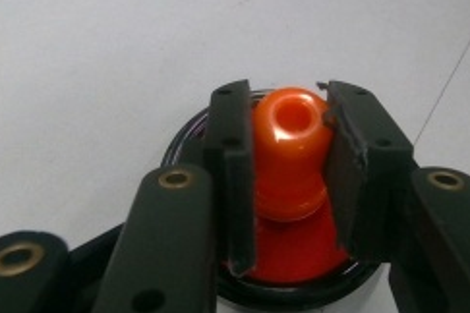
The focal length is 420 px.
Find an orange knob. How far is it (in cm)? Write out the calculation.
Pixel: (291, 134)
Opposite edges: (293, 87), (293, 219)
Size in the image = 219 − 87 = 132 px
True size ≈ 3.2 cm
Distance = focal length × true size ÷ size in the image = 420 × 3.2 ÷ 132 = 10.2 cm
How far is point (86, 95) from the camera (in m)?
0.146
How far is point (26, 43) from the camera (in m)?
0.156
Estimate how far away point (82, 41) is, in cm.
15.8
